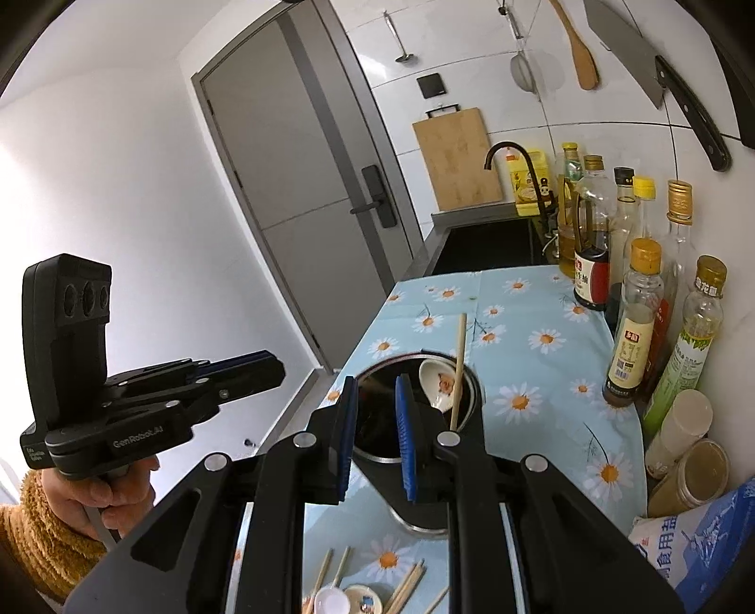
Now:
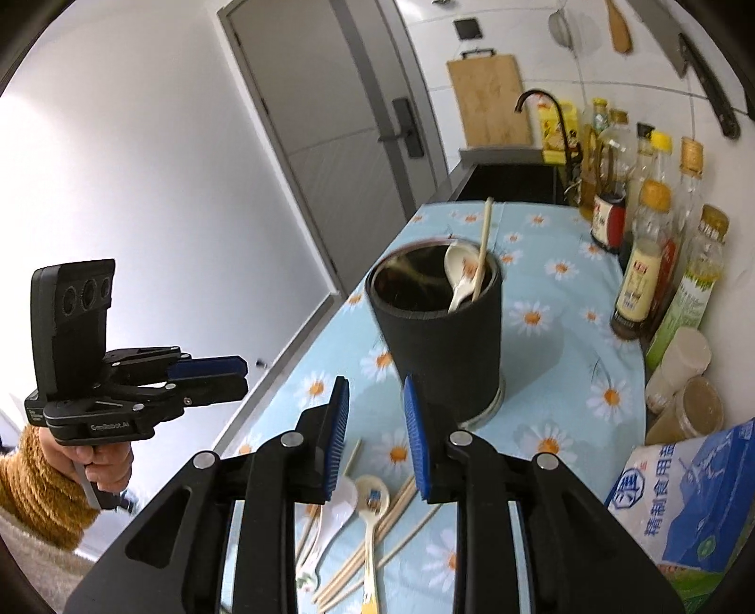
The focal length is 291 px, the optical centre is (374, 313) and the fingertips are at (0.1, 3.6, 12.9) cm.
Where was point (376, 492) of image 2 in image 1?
[369, 598]
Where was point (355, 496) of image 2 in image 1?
[347, 606]
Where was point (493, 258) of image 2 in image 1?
[470, 372]
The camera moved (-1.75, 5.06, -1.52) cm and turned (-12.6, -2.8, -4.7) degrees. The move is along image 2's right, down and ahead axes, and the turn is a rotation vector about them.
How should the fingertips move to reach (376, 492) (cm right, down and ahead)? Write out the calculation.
Match in image 1: (369, 598)
Lens distortion: too large to triangulate
Depth by eye ≈ 24.8 cm
Right of the camera ≈ 0.2 cm
Down from the camera ≈ 17.6 cm
From the fingertips = (right, down, depth) − fingertips = (0.2, 17.6, 24.8) − (0.1, 3.6, 12.9) = (0.1, 14.0, 11.9) cm
If I closed now, would that point be between the fingertips? no
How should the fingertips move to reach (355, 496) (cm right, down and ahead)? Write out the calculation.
Match in image 1: (347, 606)
Lens distortion: too large to triangulate
Depth by eye ≈ 24.1 cm
Right of the camera ≈ -1.9 cm
Down from the camera ≈ 17.7 cm
From the fingertips = (right, down, depth) − fingertips = (-1.9, 17.7, 24.1) − (0.1, 3.6, 12.9) = (-2.0, 14.1, 11.2) cm
If I closed now, would that point be between the fingertips? no
